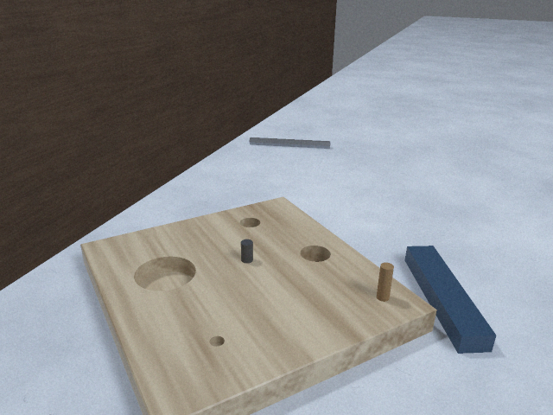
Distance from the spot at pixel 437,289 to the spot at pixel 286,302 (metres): 0.070
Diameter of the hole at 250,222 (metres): 0.011
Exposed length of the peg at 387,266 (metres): 0.016
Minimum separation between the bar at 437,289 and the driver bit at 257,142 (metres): 0.174
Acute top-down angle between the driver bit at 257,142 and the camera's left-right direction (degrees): 6
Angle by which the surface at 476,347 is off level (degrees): 90
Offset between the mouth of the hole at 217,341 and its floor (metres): 0.003
